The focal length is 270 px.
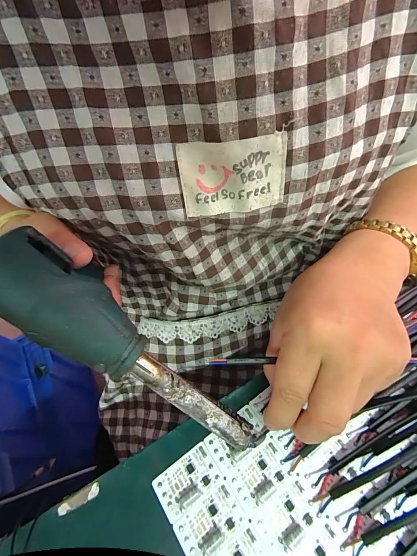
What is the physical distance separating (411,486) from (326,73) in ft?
0.788

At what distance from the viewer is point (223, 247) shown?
0.695 feet

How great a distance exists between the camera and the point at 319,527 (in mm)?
162

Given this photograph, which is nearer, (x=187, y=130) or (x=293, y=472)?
(x=187, y=130)

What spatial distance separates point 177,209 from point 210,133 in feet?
0.143

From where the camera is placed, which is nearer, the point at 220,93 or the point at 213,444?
the point at 220,93

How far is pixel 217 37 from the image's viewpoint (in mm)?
120

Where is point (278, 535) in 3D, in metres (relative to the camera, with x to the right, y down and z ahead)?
(0.041, 0.150, 0.159)

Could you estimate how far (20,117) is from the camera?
0.140 metres

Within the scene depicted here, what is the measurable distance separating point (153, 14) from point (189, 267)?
0.134 meters

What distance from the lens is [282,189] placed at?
16.0cm

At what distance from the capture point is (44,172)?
0.155 meters

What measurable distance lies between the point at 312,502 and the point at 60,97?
0.268 m

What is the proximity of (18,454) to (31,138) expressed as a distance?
566mm

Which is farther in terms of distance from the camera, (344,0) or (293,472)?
(293,472)

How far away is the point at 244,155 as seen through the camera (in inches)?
5.61

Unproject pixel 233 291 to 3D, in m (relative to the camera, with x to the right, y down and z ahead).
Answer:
(0.022, 0.012, 0.243)

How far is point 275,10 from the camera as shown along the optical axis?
116mm

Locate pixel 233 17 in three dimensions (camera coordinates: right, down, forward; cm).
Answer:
(1.1, -11.0, 11.5)

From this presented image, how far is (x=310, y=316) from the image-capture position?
0.480 ft

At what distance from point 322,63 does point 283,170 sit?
0.050 m
